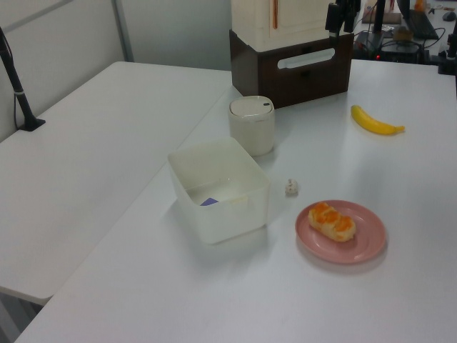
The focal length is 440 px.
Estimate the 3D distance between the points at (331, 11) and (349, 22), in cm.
13.0
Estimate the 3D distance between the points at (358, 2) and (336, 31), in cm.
11.9
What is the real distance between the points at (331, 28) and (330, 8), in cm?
4.4
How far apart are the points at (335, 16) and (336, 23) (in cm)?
1.6
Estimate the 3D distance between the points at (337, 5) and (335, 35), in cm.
7.1
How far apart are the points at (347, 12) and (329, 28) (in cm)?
5.7
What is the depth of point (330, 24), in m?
1.020
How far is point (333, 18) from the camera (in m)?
0.986
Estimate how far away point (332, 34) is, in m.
1.028
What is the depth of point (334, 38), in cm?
102.9
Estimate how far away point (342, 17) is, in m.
1.009
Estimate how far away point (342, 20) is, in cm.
100.8
